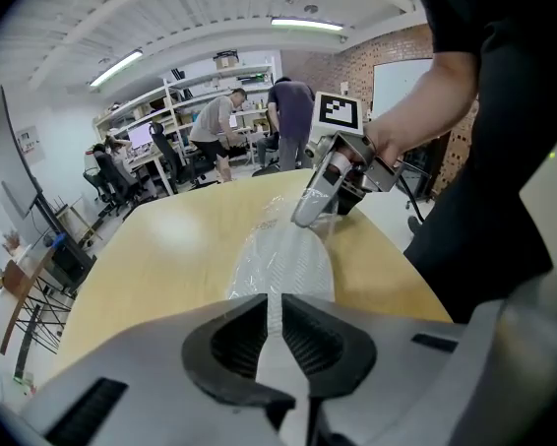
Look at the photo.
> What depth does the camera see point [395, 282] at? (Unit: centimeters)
15.7
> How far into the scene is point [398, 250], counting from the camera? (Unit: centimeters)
19.3
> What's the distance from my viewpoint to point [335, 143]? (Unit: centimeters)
17.3
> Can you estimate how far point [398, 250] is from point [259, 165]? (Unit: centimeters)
292.6
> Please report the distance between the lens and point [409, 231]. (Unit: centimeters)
126.8
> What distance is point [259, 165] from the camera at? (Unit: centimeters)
281.3
